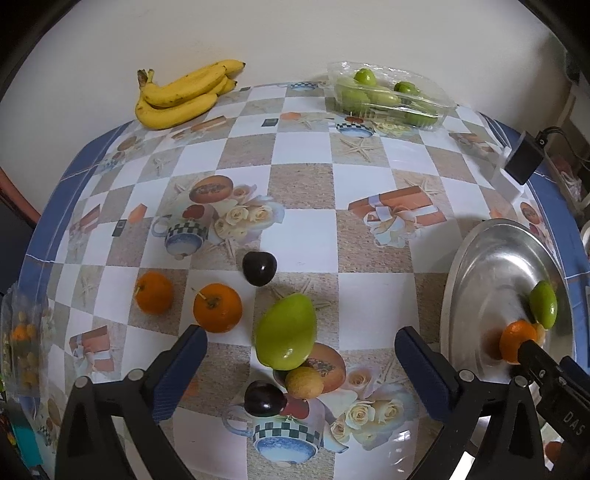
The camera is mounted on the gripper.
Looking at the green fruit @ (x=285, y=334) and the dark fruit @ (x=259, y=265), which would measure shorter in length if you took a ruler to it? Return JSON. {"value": "dark fruit"}
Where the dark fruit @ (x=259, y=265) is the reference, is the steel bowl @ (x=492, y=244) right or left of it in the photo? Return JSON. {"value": "right"}
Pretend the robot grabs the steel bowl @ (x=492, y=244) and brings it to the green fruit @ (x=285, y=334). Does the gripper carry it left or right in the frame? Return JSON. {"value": "left"}
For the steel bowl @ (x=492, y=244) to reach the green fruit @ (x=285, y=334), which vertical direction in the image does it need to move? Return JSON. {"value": "down"}
